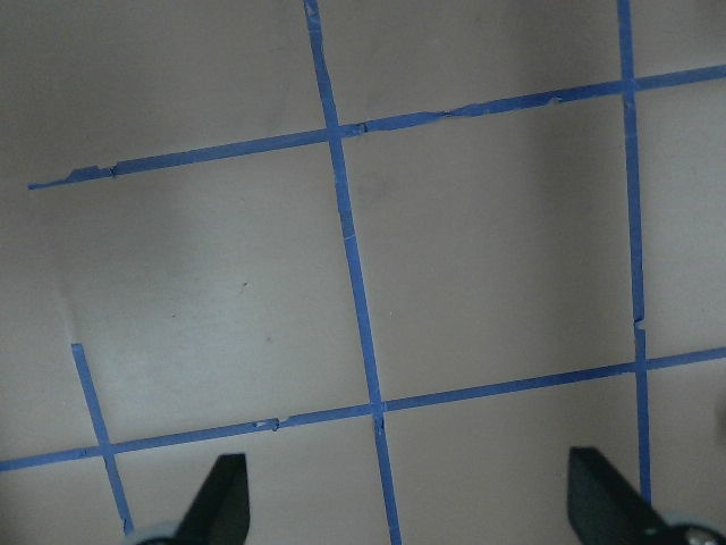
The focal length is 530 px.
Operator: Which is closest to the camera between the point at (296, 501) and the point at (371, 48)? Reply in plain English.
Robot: Of the point at (296, 501) and the point at (371, 48), the camera is closer to the point at (371, 48).
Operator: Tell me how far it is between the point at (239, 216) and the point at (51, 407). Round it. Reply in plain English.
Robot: From the point at (239, 216) to the point at (51, 407) it is 9 in.
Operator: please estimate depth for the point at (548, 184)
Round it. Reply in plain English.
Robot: The point at (548, 184) is at a depth of 17 in.
